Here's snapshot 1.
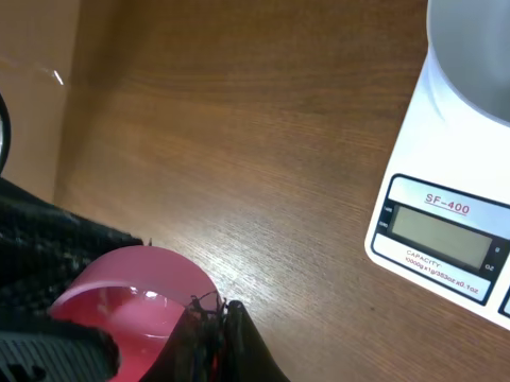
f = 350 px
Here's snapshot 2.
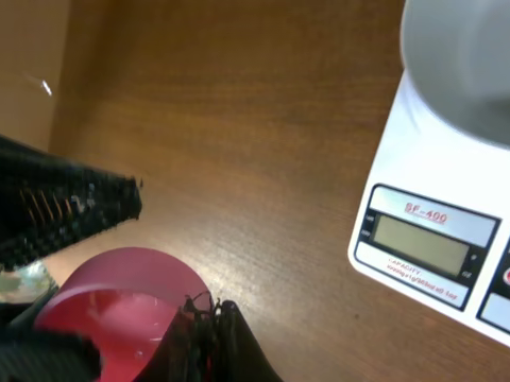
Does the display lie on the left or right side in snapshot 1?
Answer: right
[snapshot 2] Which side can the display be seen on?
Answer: right
